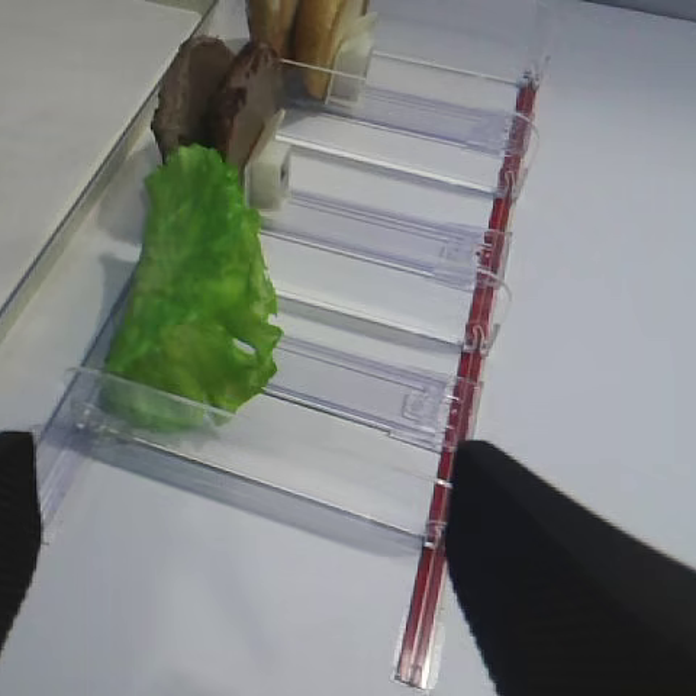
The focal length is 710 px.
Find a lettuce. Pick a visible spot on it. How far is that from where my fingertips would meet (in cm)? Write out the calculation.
Where the fingertips would meet: pixel (250, 471), depth ≈ 12.2 cm
Lettuce: pixel (196, 340), depth ≈ 30.6 cm
Forward = object depth - fingertip depth = 30.6 - 12.2 = 18.4 cm
Right of the fingertips ≈ -2.4 cm
Down from the fingertips ≈ -1.9 cm
Straight-line distance = √(forward² + right² + down²) = √(18.4² + (-2.4)² + (-1.9)²) = 18.7 cm
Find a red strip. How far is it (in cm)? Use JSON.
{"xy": [431, 572], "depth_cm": 29.9}
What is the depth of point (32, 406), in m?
0.344
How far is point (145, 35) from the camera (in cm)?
51.4
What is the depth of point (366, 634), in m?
0.285
